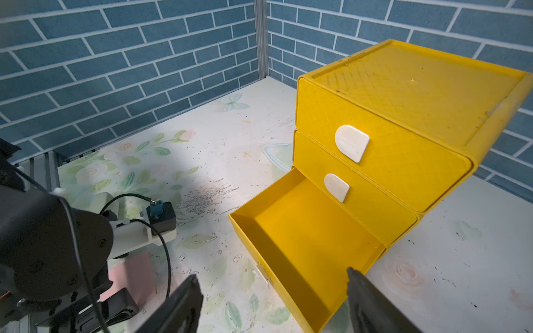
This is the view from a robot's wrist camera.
<question>If you push the pink sticky note near [132, 274] sideways from its right side, as seen from the camera, does it move toward the gripper or away from the gripper?</question>
<answer>away from the gripper</answer>
<question>The pink sticky note near [132, 274] would fall on which page of a book spread, right or left, if the image is printed mirrored?</question>
<answer>right</answer>
